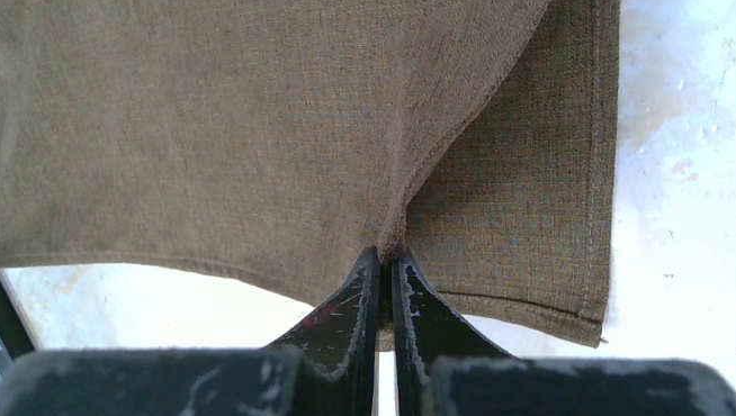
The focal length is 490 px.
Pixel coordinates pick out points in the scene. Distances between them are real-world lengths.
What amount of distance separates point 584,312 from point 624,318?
0.015m

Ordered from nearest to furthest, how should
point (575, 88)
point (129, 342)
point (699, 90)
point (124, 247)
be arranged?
point (699, 90) < point (575, 88) < point (124, 247) < point (129, 342)

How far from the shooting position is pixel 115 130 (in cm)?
30.4

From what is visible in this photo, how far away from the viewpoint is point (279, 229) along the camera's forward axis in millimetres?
257

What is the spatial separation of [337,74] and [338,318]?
147mm

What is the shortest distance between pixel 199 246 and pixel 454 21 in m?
0.199

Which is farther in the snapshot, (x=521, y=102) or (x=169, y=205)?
(x=169, y=205)

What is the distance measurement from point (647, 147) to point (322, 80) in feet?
0.446

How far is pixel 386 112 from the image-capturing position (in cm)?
20.4

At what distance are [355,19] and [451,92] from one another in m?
0.056

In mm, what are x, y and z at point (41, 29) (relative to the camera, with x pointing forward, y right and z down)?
(316, -207, -113)

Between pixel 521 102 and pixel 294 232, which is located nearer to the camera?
pixel 521 102

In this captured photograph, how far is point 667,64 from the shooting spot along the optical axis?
149 mm

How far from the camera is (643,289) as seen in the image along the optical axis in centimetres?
17.6

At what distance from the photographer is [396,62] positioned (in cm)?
19.5

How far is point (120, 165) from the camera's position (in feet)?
1.019

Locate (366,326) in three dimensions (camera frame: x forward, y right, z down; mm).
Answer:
(90, 0, 22)

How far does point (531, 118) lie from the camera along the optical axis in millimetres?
178

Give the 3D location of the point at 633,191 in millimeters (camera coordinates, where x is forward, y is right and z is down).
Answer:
(167, 95, -6)

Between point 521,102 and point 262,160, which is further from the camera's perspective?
point 262,160

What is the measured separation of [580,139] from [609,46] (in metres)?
0.033

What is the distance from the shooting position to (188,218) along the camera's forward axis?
293 mm

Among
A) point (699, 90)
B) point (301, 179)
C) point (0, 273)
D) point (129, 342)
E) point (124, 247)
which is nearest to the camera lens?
point (699, 90)
